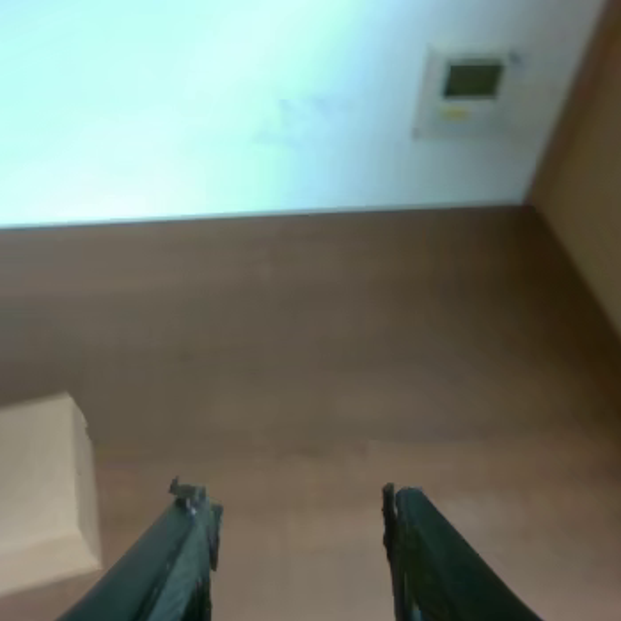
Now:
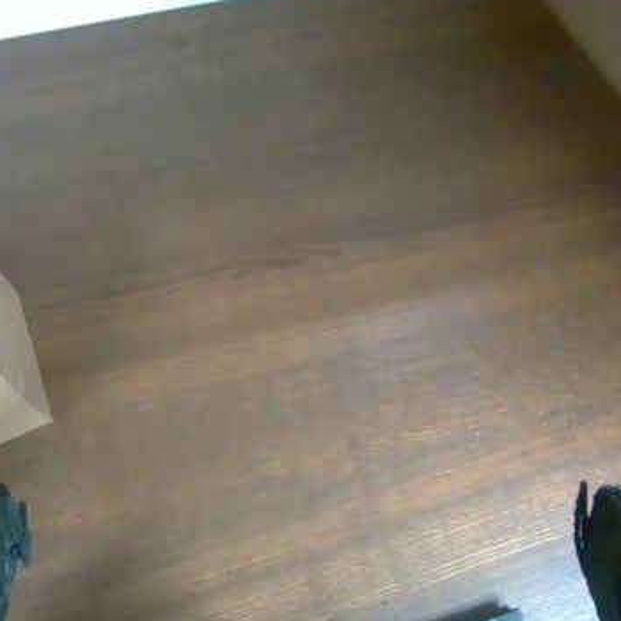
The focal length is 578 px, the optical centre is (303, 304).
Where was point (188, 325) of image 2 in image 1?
[228, 497]
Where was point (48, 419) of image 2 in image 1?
[99, 566]
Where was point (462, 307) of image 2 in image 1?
[465, 518]
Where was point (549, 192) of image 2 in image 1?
[552, 421]
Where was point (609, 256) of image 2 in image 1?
[601, 489]
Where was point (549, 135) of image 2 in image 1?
[556, 369]
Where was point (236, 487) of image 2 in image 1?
out of view
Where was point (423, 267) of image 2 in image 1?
[435, 475]
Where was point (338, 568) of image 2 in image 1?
out of view
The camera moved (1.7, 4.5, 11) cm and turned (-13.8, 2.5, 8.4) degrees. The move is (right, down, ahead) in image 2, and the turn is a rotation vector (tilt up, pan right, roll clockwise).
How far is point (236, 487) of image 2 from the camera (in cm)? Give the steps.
Same point in image 1: out of view, so can't triangulate
Depth by eye: about 43.9 cm
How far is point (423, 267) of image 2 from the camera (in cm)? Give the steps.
Same point in image 1: (435, 475)
Lens distortion: small
Corrected for the turn = (435, 475) rotated by (13.8, -2.5, -8.4) degrees = (417, 313)
Parallax in y = 313 - 267 = 46 px
Pixels from centre = 313 - 304 = 9 px
Depth = (focal length * move down - pixels from centre * move ahead) / parallax = (578 * 4.5 - 9 * 11) / 46 = (2601 - 99) / 46 = 2502 / 46 = 54.4 cm
